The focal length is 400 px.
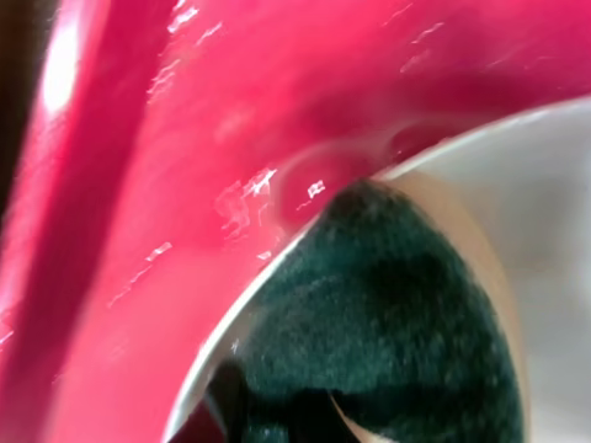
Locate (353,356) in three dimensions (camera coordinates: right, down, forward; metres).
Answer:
(0.014, 0.032, 0.094)

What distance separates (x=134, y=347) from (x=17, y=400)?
0.031 metres

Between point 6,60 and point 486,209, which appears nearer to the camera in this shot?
point 6,60

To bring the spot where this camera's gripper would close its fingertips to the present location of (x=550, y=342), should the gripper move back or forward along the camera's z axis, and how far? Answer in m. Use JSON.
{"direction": "forward", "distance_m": 0.020}

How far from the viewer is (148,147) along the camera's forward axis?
83 millimetres

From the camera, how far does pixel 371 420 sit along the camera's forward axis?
9.3 centimetres

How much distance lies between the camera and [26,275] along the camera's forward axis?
8.5 centimetres

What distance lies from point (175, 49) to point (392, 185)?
5.5cm

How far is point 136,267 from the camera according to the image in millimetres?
90

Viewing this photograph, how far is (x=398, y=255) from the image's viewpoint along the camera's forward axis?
3.75 inches

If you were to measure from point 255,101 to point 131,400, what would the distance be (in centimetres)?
8.2

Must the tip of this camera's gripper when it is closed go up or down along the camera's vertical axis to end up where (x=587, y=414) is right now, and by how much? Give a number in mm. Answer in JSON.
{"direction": "down", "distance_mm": 23}

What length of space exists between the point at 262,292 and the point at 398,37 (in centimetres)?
6.3

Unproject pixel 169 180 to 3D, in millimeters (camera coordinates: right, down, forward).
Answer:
(-28, -9, 86)

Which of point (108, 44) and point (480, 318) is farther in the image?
point (480, 318)

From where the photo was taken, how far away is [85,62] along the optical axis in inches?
2.94

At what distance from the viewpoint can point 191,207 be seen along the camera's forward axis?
0.290 feet

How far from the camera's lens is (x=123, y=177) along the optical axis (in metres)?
0.083

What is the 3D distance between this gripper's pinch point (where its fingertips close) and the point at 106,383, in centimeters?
4.2

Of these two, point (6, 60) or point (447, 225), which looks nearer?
point (6, 60)

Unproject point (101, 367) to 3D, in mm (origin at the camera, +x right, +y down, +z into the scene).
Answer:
(-49, 37, 97)

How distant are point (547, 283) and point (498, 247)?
0.018 meters

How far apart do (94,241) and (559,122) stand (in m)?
0.109

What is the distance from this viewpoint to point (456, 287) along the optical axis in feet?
0.328

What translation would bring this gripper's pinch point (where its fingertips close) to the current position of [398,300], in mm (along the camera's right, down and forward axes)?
(31, -15, 1)
